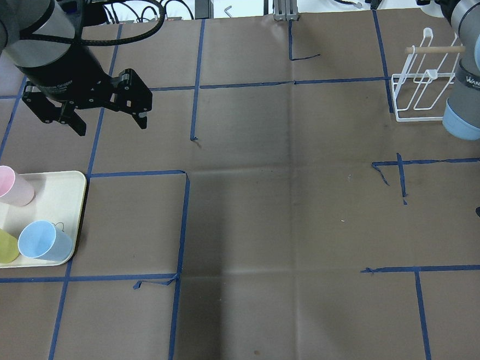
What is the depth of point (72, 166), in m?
0.913
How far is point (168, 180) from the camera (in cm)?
89.1
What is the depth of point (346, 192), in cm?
85.3
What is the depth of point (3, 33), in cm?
31.3
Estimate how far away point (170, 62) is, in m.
1.034
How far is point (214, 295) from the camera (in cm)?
77.5
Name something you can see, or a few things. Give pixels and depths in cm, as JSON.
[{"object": "black power adapter", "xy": [203, 5], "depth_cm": 121.0}]
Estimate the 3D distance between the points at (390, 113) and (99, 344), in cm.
80.7
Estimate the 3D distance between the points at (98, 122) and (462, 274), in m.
0.916
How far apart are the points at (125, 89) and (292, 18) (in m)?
0.688
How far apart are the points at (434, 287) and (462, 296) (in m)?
0.052
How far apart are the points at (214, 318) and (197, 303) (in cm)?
4.5
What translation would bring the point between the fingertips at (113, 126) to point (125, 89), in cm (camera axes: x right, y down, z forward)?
5.5, -3.5, -8.8
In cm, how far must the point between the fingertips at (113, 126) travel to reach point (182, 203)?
32.5
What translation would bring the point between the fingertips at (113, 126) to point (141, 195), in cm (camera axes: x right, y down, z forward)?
-7.2, 12.0, 30.5
